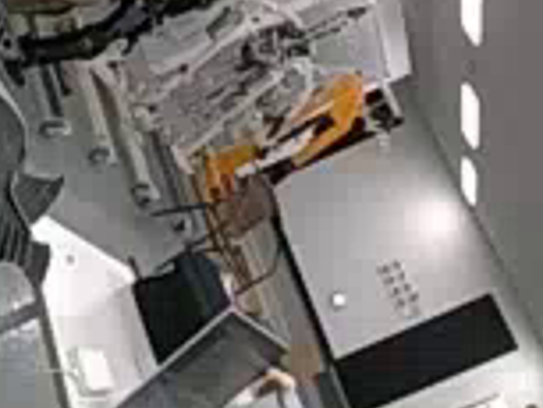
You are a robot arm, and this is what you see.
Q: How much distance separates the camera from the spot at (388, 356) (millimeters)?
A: approximately 8557 millimeters
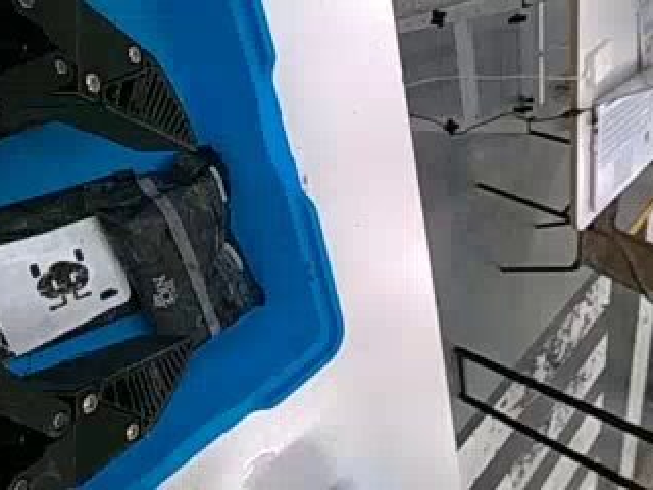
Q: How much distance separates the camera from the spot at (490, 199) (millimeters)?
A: approximately 2024 millimeters
